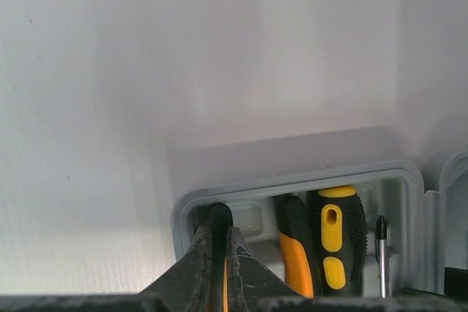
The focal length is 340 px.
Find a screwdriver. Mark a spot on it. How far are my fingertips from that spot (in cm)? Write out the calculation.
Where the fingertips would meet: pixel (220, 237), depth ≈ 14.9 cm
Screwdriver: pixel (340, 220), depth ≈ 15.6 cm
Forward = object depth − fingertip depth = 15.6 − 14.9 = 0.7 cm
Right of the fingertips ≈ 5.5 cm
Down from the fingertips ≈ -0.7 cm
Straight-line distance = √(forward² + right² + down²) = √(0.7² + 5.5² + (-0.7)²) = 5.6 cm
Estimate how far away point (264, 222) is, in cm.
17.3
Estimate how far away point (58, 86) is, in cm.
15.7
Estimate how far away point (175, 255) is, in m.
0.18
